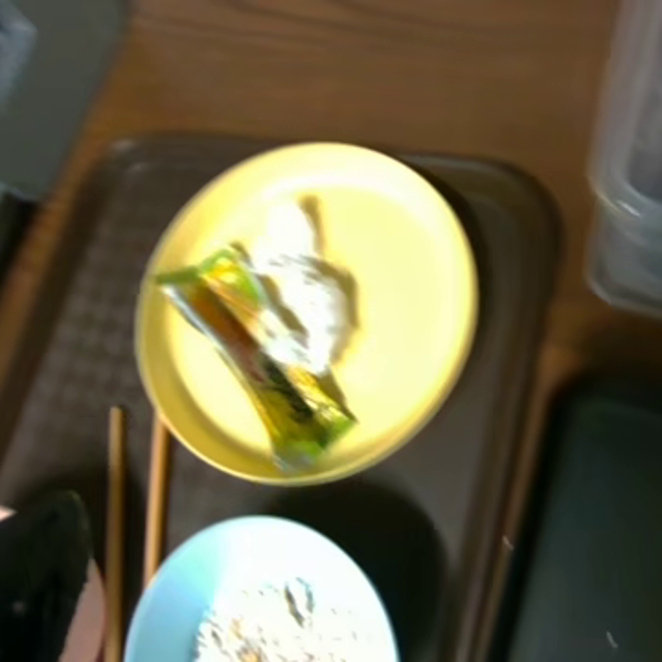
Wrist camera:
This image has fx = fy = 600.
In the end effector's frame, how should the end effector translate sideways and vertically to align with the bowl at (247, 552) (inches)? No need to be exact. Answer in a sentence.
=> The alignment correction needed for the bowl at (247, 552) in the gripper frame is 2 in left and 6 in down.
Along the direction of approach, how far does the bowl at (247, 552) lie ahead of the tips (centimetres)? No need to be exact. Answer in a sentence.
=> The gripper's remaining advance to be level with the bowl at (247, 552) is 14 cm.
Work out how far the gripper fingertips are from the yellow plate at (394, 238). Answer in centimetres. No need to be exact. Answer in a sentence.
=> Right now, the yellow plate at (394, 238) is 24 cm from the gripper tips.
